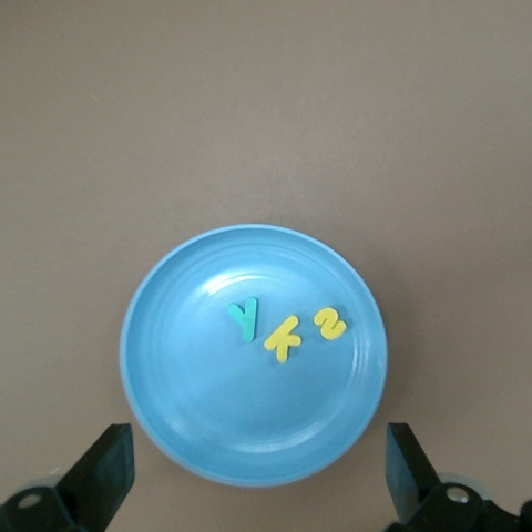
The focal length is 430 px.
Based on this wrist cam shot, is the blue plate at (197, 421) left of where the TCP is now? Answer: yep
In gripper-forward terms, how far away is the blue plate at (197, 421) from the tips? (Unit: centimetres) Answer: 16.6
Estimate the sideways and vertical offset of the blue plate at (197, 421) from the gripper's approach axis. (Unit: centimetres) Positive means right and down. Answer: -6.1, 7.1
